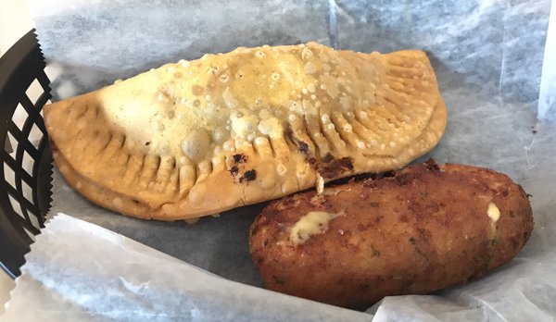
Query: From where this photo was taken, how far away is the surface at (63, 166), in m? Round it. Reply in plain English.
Result: The camera sees the surface at (63, 166) at a depth of 0.35 m.
Query: Is the empanada located at (245, 129) at less than 0.2 m from the camera? Return a boolean.
Result: False
Query: Which is closer to the camera if you compare the surface at (145, 207) and the surface at (6, 257)? Reply in plain English.
Result: The nearer to the camera, of the surface at (145, 207) and the surface at (6, 257), is the surface at (6, 257).
